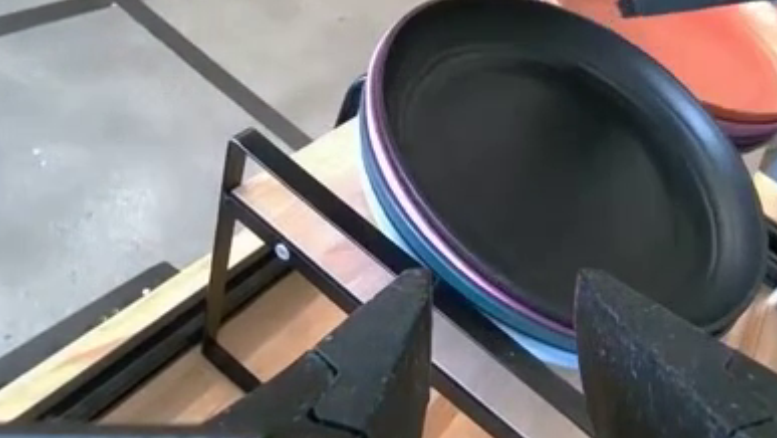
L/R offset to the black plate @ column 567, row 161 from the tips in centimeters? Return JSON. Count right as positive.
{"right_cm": 4.3}

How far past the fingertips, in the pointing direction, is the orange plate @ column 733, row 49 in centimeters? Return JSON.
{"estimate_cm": 35.2}

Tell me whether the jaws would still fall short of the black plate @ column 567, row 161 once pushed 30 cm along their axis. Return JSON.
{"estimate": false}

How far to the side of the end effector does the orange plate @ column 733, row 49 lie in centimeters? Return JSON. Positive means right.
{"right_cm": 18.0}

